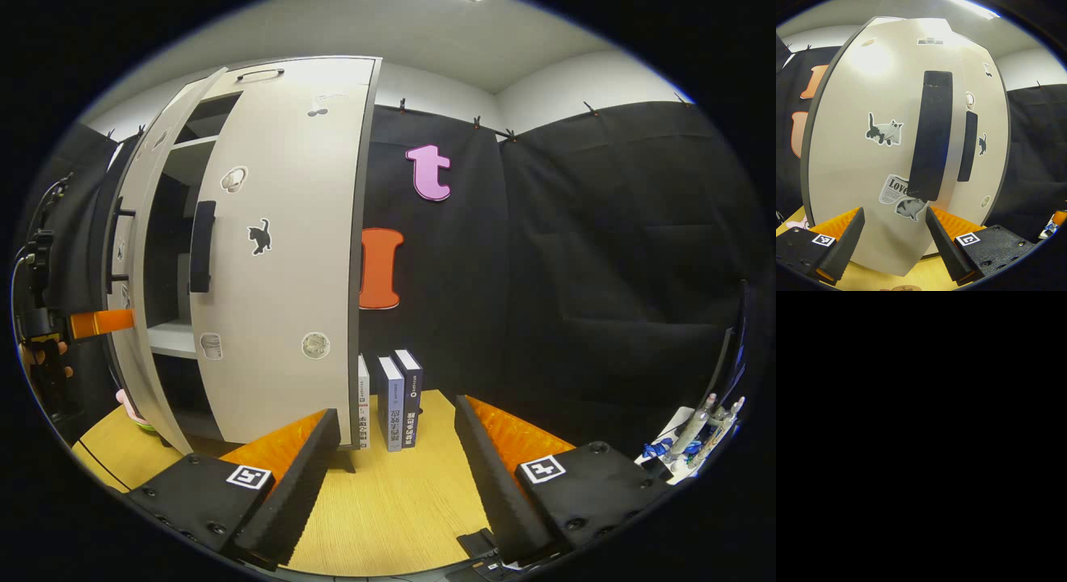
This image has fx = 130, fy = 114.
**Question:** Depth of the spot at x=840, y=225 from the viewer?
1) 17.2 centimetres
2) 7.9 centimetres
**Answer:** 2

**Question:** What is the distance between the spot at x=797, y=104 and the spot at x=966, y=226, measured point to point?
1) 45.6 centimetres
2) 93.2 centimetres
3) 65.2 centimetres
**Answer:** 2

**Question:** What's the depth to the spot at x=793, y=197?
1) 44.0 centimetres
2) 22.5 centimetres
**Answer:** 1

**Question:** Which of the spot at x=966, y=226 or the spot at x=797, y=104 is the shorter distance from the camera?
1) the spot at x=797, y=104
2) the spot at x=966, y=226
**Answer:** 2

